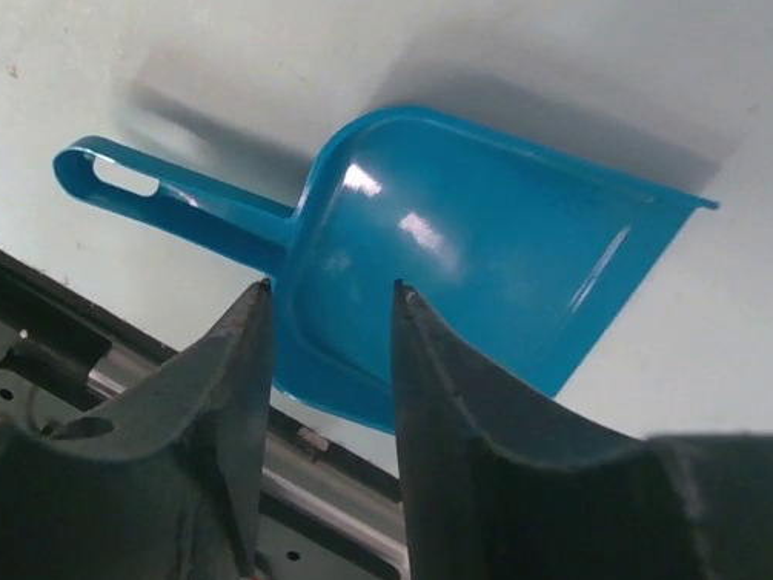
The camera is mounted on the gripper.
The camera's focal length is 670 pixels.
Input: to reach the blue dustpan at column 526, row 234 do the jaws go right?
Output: Yes.
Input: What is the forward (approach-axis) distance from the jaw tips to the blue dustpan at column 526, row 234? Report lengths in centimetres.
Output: Roughly 4.9 centimetres.
